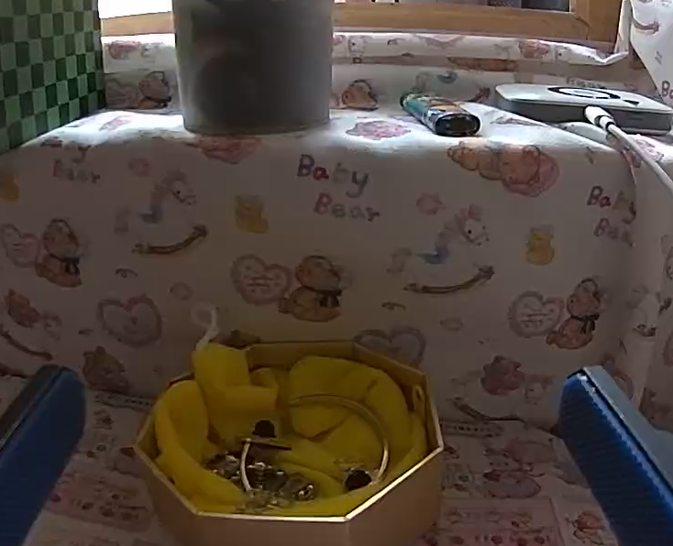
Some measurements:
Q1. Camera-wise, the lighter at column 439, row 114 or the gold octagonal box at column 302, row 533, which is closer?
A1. The gold octagonal box

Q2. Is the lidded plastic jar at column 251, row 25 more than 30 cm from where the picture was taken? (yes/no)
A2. No

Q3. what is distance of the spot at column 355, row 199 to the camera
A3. 23.6 cm

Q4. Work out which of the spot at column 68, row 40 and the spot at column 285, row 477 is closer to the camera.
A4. The spot at column 285, row 477

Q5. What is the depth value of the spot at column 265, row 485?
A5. 21.8 cm

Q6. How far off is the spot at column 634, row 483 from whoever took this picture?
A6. 7.6 cm

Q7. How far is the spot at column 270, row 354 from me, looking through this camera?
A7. 27.5 cm

